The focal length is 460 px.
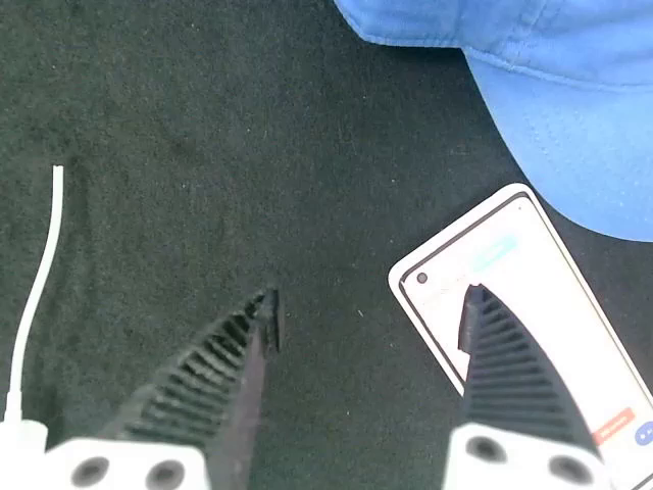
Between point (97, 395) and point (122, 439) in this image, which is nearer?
point (122, 439)

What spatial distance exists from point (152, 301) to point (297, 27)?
0.126m

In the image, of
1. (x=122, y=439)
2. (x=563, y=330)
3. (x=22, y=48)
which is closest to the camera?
(x=122, y=439)

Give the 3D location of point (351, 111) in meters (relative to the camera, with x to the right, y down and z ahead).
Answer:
(0.013, -0.053, 0.193)

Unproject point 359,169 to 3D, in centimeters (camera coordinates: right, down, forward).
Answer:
(1.7, -3.0, 19.5)

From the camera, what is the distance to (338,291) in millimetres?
198

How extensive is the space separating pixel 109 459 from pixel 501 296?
0.176 meters

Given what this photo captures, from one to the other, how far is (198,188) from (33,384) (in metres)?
0.103

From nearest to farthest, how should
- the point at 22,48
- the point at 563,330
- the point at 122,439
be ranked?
the point at 122,439 → the point at 22,48 → the point at 563,330

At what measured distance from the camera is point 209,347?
0.348 ft

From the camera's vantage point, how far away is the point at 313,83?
190mm

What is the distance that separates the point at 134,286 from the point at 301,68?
0.112 m

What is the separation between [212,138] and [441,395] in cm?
14.9

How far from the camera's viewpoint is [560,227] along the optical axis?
0.685ft

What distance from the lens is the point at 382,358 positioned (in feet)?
0.663

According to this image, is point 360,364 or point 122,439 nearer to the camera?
point 122,439

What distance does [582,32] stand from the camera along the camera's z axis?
0.173m

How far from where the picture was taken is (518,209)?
20.6 centimetres

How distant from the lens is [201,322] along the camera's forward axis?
0.631 feet

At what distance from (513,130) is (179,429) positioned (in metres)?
0.179

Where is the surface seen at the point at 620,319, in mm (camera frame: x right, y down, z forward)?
(140, 37, 216)

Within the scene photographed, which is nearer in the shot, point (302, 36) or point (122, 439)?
point (122, 439)

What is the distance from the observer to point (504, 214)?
8.08 inches
